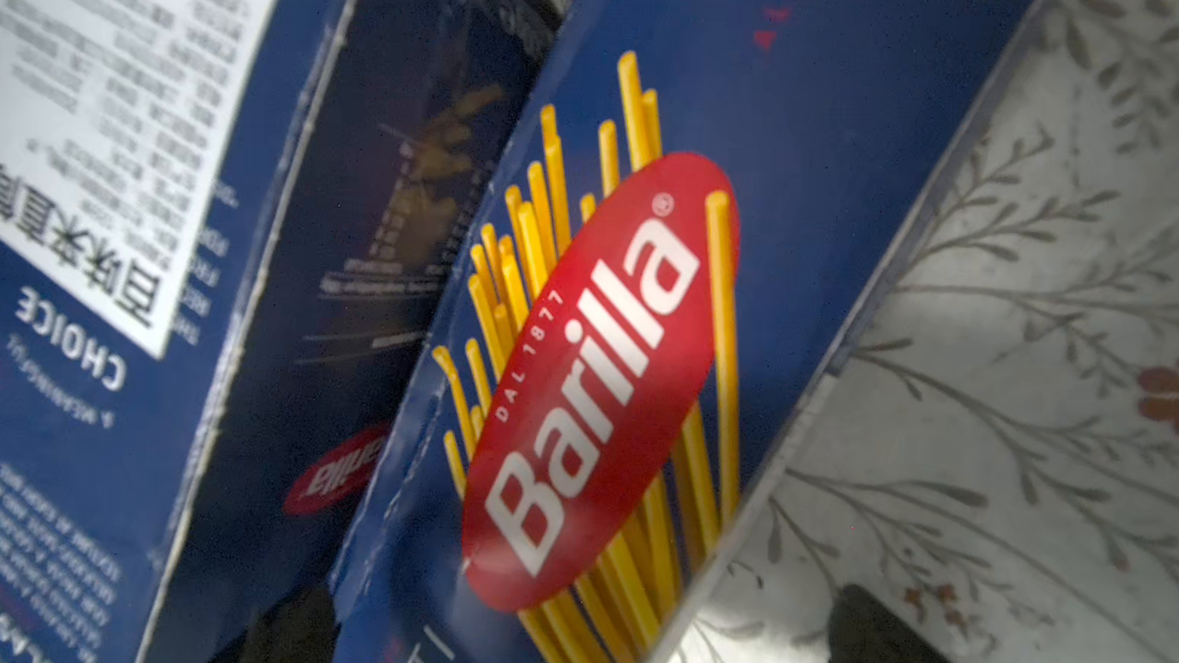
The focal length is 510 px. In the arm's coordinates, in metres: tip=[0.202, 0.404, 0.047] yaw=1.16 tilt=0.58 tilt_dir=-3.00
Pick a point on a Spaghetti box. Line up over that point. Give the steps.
Spaghetti box: pixel (786, 41)
Going straight down, the gripper lands at: (575, 614)
Offset right in the image ≈ 0.037 m
Offset up in the image ≈ 0.090 m
Image right, in the arm's axes = (cos(yaw), sin(yaw)) = (cos(1.16), sin(1.16)) = (0.399, 0.917)
Image up, in the arm's axes = (-sin(yaw), cos(yaw)) = (-0.917, 0.399)
Move = offset right · image right + offset up · image up = 0.037 · (0.399, 0.917) + 0.090 · (-0.917, 0.399) = (-0.068, 0.070) m
Goal = tip + move = (0.202, 0.404) + (-0.068, 0.070) = (0.134, 0.474) m
Length of the move = √((-0.068)² + 0.070²) = 0.098 m
Lined up before the move (within 0.02 m)? 0.098 ≥ 0.02, so no
